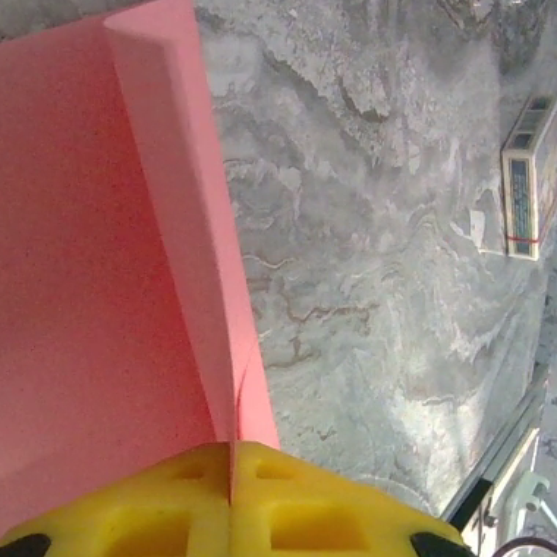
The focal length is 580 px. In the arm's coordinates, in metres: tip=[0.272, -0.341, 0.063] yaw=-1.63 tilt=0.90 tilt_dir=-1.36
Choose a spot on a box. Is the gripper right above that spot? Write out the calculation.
Box: at (531, 178)
Going straight down, the gripper lands at: (61, 393)
Offset right in the image ≈ 0.312 m
Offset up in the image ≈ 0.022 m
Image right, in the arm's axes = (cos(yaw), sin(yaw)) = (cos(-1.63), sin(-1.63)) = (-0.059, -0.998)
Image up, in the arm's axes = (-sin(yaw), cos(yaw)) = (0.998, -0.059)
Move = offset right · image right + offset up · image up = 0.312 · (-0.059, -0.998) + 0.022 · (0.998, -0.059) = (0.004, -0.313) m
Goal = tip + move = (0.272, -0.341) + (0.004, -0.313) = (0.276, -0.654) m
Distance to move = √(0.004² + (-0.313)²) = 0.313 m
Lined up (within 0.02 m)? 0.313 ≥ 0.02, so no
